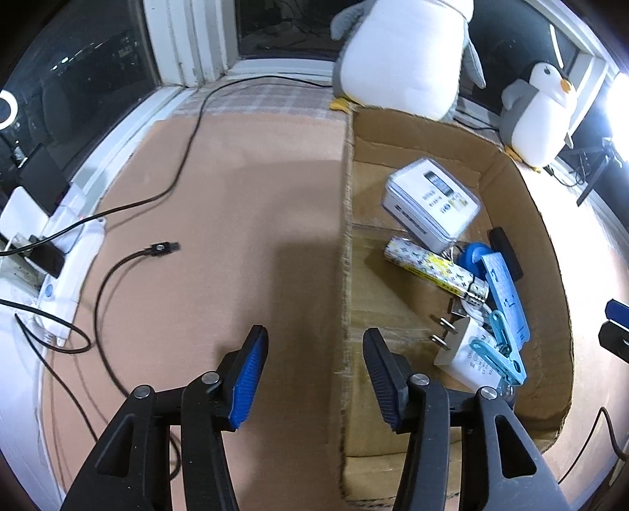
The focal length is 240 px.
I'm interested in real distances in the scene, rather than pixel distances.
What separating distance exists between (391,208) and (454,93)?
23.2cm

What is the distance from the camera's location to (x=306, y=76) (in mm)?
324

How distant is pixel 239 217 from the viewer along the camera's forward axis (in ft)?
0.626

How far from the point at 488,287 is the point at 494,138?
36.8cm

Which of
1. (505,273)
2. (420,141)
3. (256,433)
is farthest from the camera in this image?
(420,141)

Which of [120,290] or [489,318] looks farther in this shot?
[120,290]

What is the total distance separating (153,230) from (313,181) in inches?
6.08

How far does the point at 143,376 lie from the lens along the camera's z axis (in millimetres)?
132

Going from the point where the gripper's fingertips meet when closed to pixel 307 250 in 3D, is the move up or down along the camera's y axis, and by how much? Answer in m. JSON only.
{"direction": "up", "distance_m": 0.048}

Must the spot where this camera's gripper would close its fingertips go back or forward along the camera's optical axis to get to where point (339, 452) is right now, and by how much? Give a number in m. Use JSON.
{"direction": "back", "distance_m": 0.056}

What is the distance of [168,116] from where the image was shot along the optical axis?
27.1 cm

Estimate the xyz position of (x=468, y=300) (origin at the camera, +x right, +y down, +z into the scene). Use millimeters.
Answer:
(105, 22, 142)

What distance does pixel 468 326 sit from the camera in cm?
12.7

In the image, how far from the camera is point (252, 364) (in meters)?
0.090

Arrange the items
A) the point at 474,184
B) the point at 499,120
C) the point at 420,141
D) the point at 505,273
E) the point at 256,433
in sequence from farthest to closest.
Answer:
1. the point at 499,120
2. the point at 474,184
3. the point at 420,141
4. the point at 505,273
5. the point at 256,433

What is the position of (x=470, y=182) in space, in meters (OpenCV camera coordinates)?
(0.171, -0.094, 0.215)

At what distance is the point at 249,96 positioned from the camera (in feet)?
0.960

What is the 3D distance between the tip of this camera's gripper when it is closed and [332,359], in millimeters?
33

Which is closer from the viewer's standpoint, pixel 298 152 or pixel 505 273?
pixel 505 273

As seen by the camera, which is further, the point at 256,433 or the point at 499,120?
the point at 499,120

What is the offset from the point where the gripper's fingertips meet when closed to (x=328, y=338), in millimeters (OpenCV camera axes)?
(9, 12, 24)

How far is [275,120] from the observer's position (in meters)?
0.254

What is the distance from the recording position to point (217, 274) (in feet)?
0.554

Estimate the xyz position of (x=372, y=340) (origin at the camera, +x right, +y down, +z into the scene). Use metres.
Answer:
(0.025, 0.031, 0.100)

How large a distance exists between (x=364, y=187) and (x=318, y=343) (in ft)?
0.448

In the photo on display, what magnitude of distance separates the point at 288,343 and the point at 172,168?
21.9 centimetres
